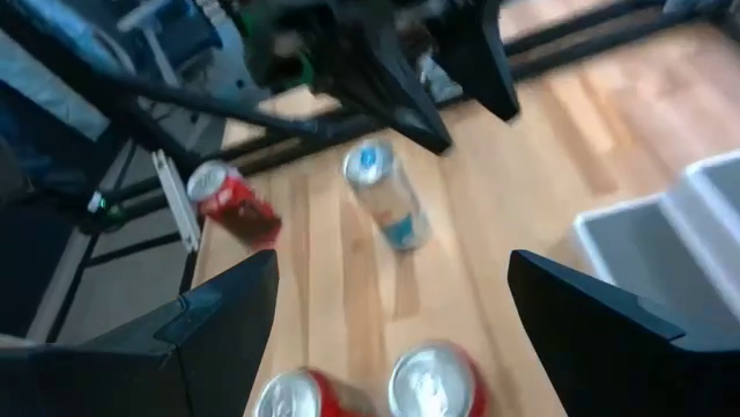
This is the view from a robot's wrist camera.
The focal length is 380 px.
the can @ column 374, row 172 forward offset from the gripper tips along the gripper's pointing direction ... 227 millimetres.
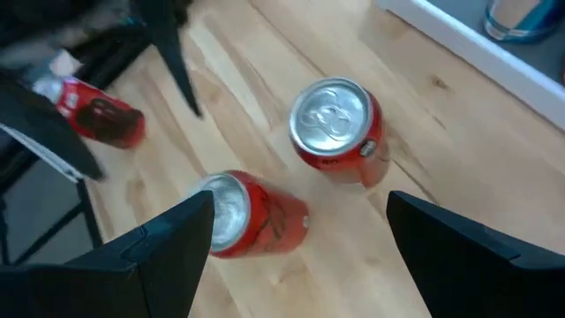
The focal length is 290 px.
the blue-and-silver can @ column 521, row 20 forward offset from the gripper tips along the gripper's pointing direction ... 132 millimetres.
